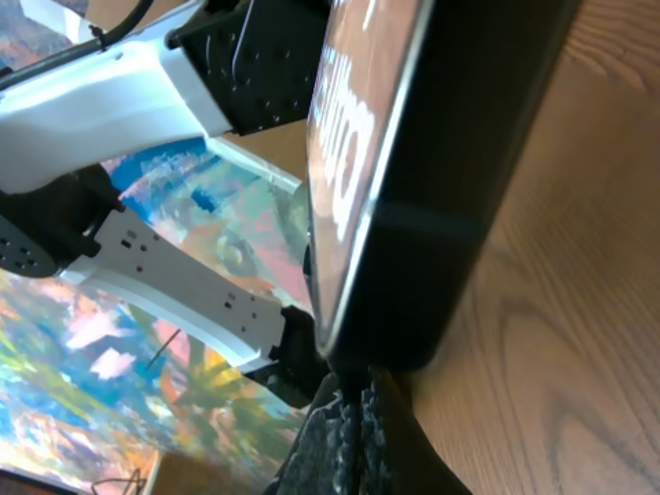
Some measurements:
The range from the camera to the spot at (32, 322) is 1.227 m.
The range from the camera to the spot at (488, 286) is 0.446 m.
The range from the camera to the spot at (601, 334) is 0.315 m.
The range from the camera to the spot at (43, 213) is 0.337 m.
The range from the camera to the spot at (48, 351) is 1.288 m.
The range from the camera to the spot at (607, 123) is 0.401 m.
